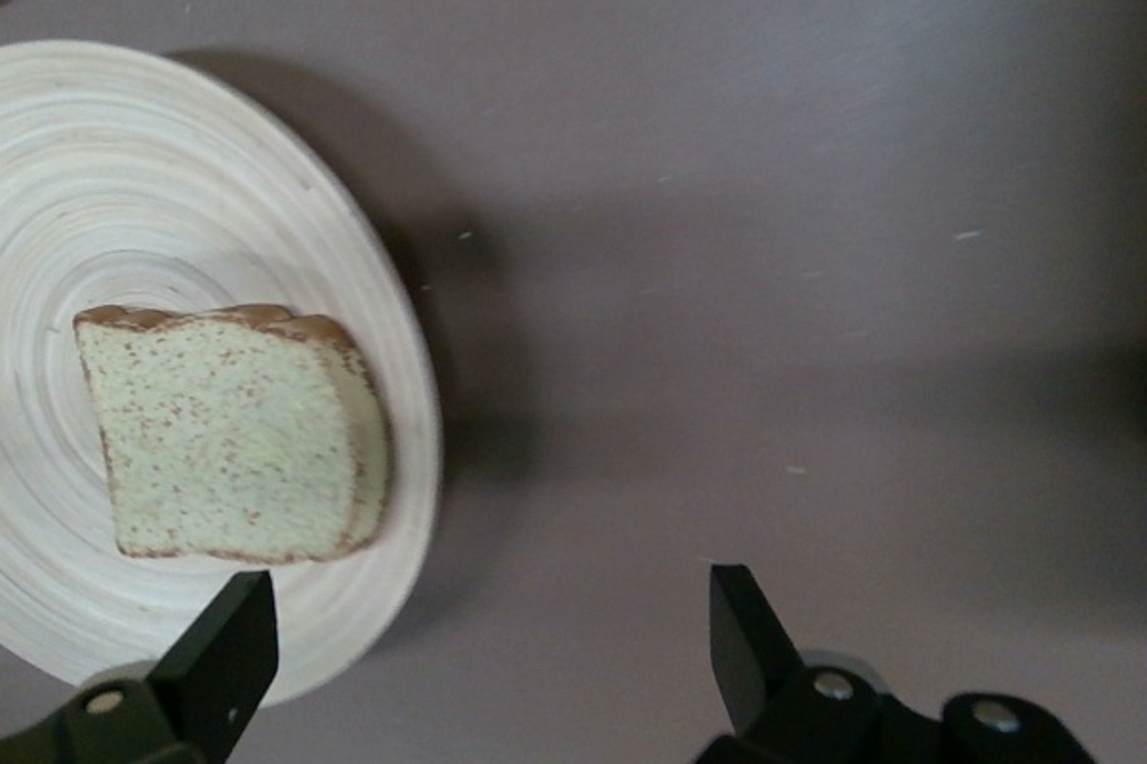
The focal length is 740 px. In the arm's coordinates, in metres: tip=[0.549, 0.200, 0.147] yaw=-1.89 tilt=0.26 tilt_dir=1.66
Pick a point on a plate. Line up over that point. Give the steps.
Plate: at (100, 174)
Going straight down, the gripper lands at: (599, 376)
Gap right in the picture ≈ -0.211 m
Gap up in the picture ≈ 0.085 m
Picture right, in the arm's axes = (cos(yaw), sin(yaw)) = (cos(-1.89), sin(-1.89)) = (-0.314, -0.949)
Picture up, in the arm's axes = (-sin(yaw), cos(yaw)) = (0.949, -0.314)
Move = gap right × picture right + gap up × picture up = -0.211 × (-0.314, -0.949) + 0.085 × (0.949, -0.314) = (0.147, 0.174) m
Goal = tip + move = (0.549, 0.200) + (0.147, 0.174) = (0.696, 0.374) m
Length of the move = √(0.147² + 0.174²) = 0.228 m
Lined up to begin with (within 0.02 m)? 0.228 ≥ 0.02, so no
